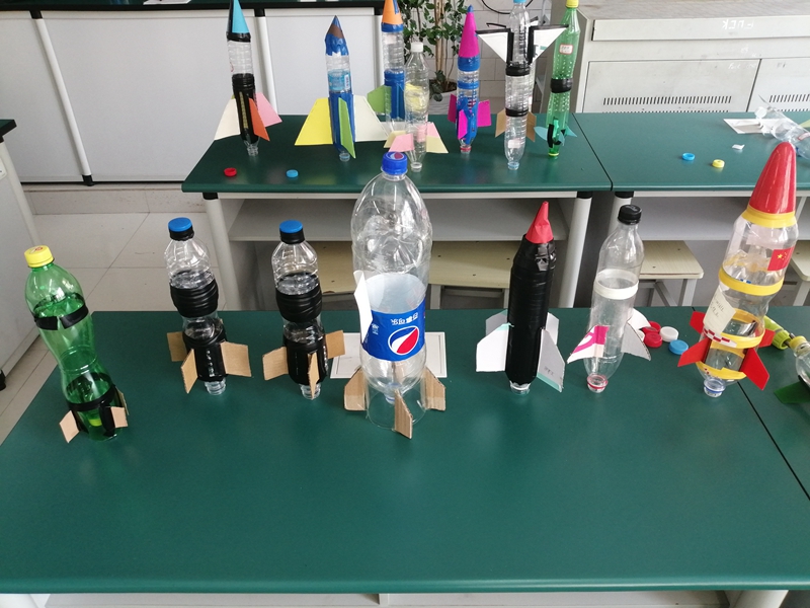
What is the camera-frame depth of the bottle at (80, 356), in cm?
89.7
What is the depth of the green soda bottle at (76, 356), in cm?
89.7
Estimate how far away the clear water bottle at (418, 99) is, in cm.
160.1
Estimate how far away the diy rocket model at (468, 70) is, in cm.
169.3
